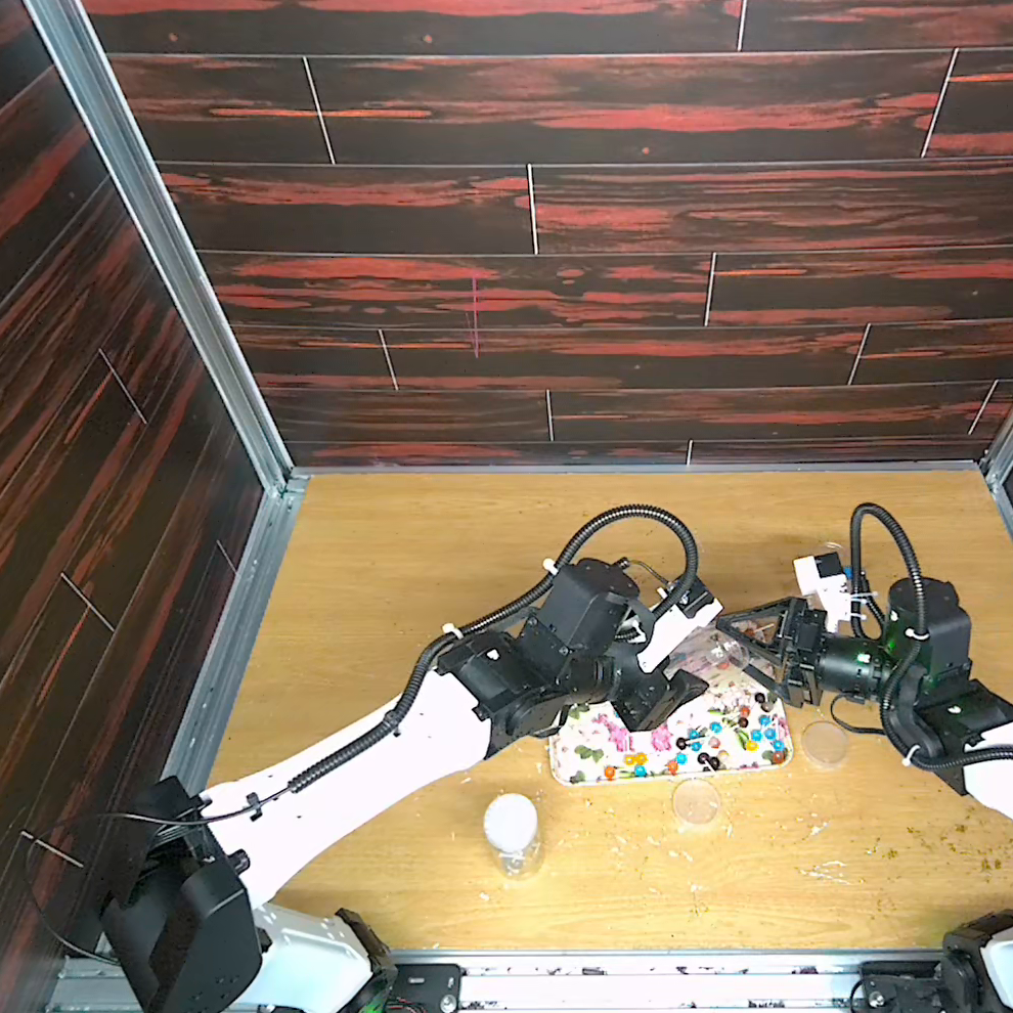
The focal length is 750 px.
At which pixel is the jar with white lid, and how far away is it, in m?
(511, 820), 0.762 m
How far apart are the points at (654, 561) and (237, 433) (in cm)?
66.5
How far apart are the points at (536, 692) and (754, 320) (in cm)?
68.1
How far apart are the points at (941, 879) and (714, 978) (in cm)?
27.8
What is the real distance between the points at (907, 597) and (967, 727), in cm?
11.5
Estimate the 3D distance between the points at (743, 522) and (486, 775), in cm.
53.4
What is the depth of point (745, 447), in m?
1.21
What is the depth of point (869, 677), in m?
0.70
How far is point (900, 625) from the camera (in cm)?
63.3
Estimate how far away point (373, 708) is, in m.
0.51
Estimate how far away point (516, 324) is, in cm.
102.5
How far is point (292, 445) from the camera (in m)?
1.22
